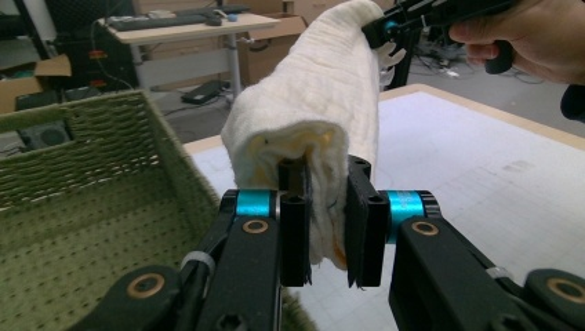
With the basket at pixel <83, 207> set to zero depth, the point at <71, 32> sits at 190.4 cm.
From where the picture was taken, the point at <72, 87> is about 221.6 cm away.
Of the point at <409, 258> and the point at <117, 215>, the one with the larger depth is the point at <117, 215>.
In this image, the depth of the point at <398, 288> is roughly 7.3 cm.
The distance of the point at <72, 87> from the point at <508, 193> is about 272.4 cm.
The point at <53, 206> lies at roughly 36.9 cm from the camera.
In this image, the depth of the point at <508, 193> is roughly 40.2 cm.
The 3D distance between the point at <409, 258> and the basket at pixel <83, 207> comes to 41.4 cm.
